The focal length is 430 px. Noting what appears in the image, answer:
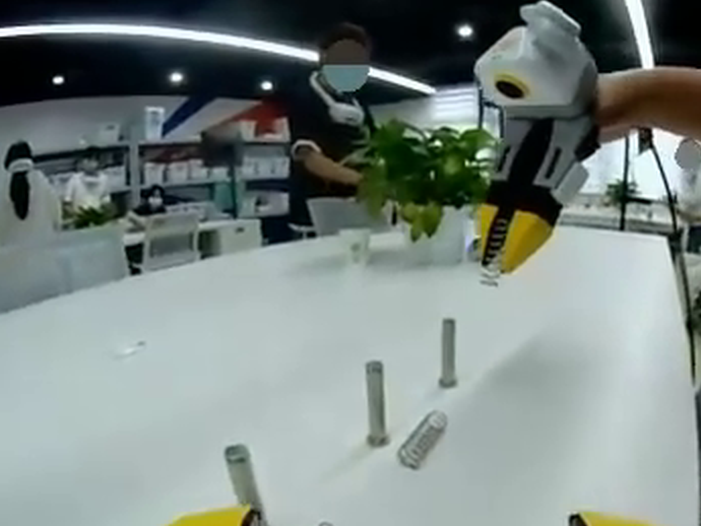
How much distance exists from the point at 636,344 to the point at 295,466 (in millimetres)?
389

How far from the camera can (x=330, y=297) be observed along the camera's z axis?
708 mm

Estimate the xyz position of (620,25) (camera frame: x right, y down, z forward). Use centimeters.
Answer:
(245.9, -245.7, 311.2)

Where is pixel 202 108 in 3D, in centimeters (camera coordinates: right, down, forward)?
(-198.6, -203.7, 516.0)

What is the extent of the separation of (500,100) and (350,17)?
4.29m

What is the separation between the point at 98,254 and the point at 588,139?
3.978 feet

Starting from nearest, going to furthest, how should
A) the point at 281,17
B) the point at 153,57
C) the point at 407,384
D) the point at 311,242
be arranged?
the point at 407,384
the point at 311,242
the point at 281,17
the point at 153,57

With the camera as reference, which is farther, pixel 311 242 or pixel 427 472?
pixel 311 242

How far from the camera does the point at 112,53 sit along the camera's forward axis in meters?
4.08

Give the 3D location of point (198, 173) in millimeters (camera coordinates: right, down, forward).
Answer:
(-1950, -1156, 5149)

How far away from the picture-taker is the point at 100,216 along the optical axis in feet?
10.52

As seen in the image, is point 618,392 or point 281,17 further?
point 281,17

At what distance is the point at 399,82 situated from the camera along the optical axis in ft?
17.05

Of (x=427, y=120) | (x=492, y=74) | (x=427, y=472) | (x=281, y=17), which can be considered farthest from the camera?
(x=427, y=120)

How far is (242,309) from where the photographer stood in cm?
66.3

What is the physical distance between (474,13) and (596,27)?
4.043ft

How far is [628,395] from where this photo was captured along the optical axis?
0.29 metres

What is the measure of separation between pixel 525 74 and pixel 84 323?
74.0 centimetres

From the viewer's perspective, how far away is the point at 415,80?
521.5 centimetres

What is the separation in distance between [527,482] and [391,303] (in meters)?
0.43

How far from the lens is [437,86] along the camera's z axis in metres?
5.25

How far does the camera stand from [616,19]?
119.84 inches

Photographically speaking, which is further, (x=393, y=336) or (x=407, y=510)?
(x=393, y=336)
